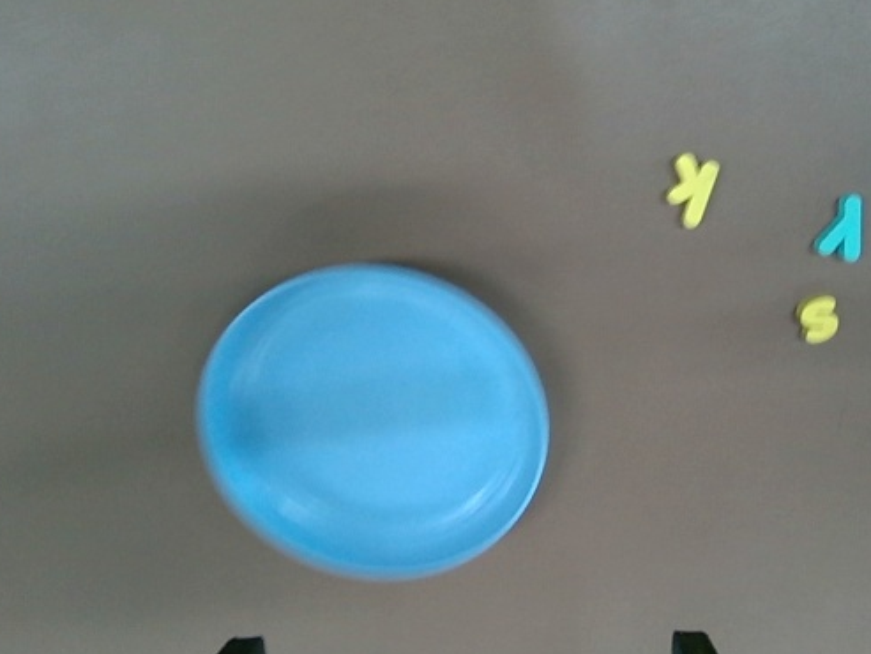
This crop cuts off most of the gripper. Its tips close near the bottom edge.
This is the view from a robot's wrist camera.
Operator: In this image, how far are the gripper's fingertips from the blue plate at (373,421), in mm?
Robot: My estimate: 258 mm.
